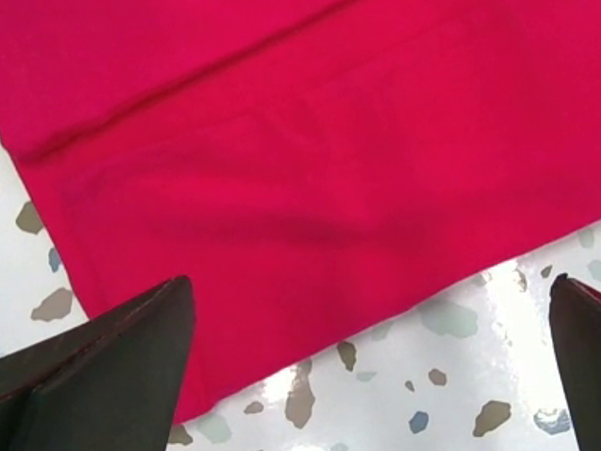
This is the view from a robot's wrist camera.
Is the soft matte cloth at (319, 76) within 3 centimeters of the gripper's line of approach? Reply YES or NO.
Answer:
NO
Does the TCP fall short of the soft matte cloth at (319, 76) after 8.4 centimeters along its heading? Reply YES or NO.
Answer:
YES
